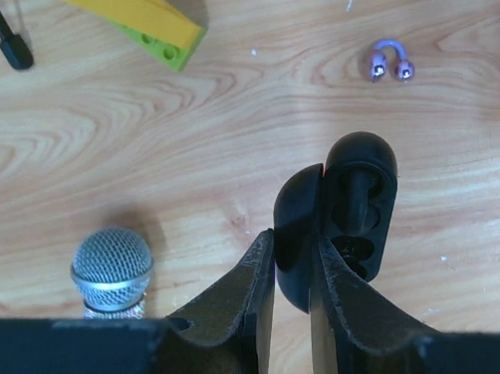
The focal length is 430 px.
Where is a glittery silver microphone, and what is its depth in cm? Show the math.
Pixel: (114, 262)
Opposite edges: (71, 273), (151, 273)
Span in pixels = 151 - 71 = 80 px
Real span ~ 4.9 cm
Distance = focal length * real span / span in pixels = 430 * 4.9 / 80 = 26.3 cm
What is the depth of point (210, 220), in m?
0.30
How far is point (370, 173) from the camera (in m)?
0.14
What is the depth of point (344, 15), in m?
0.26
